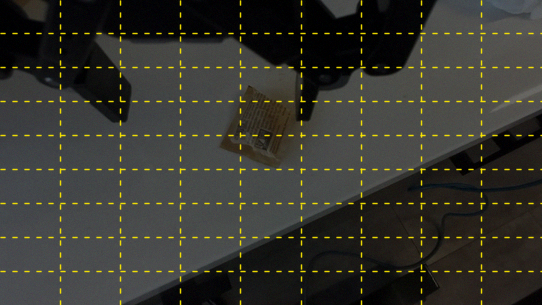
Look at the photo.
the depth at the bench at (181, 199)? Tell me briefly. About 22.2 cm.
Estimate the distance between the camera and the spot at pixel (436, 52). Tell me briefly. Close to 28.8 cm.
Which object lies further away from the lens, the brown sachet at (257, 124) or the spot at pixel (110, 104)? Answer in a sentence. The brown sachet at (257, 124), it's more distant.
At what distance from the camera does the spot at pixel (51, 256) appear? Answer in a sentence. I'd estimate 20.2 cm.
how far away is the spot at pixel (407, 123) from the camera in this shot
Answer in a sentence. The camera is 25.4 cm from the spot at pixel (407, 123).
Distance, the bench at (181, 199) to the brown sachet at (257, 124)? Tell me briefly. Roughly 7.8 cm.
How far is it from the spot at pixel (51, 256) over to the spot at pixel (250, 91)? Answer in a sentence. That's roughly 17.7 cm.
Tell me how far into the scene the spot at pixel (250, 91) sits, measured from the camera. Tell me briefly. Close to 24.7 cm.
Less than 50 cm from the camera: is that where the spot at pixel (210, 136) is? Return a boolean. true
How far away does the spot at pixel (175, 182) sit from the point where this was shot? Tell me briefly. 22.7 cm.
